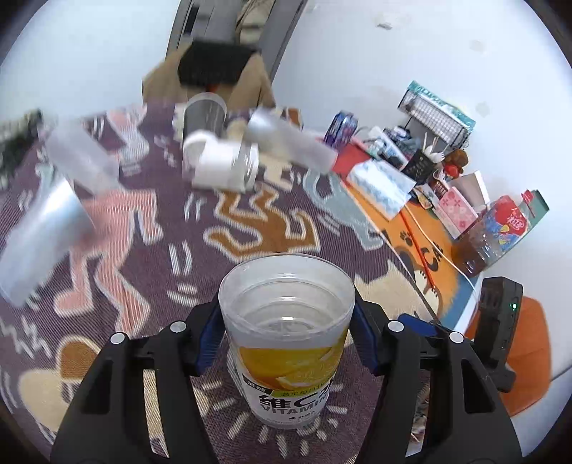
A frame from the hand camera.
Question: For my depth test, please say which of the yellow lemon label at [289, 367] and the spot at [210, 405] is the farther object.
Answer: spot at [210, 405]

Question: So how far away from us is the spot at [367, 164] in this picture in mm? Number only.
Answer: 461

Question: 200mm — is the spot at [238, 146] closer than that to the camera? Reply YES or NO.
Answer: NO

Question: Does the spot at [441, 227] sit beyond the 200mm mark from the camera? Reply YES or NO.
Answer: YES

